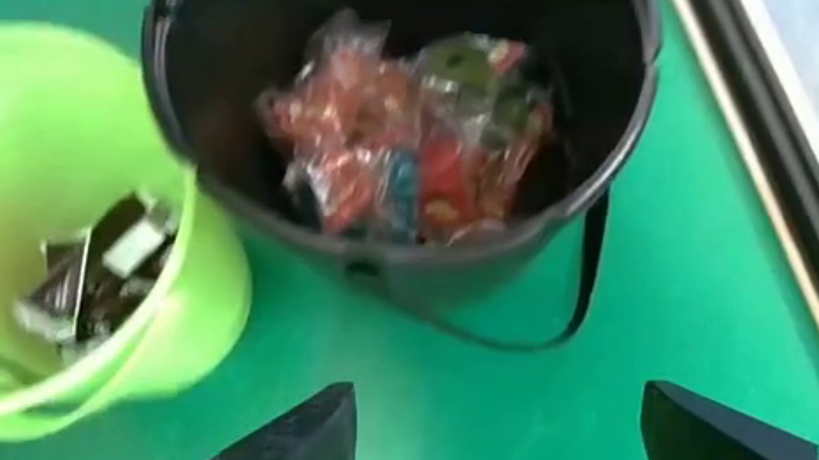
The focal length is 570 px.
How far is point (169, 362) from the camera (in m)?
0.232
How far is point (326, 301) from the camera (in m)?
0.309
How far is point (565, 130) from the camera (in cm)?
28.3
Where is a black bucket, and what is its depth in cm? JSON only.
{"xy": [224, 35], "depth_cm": 23.1}
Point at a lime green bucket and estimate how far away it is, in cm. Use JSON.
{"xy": [20, 137], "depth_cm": 25.0}
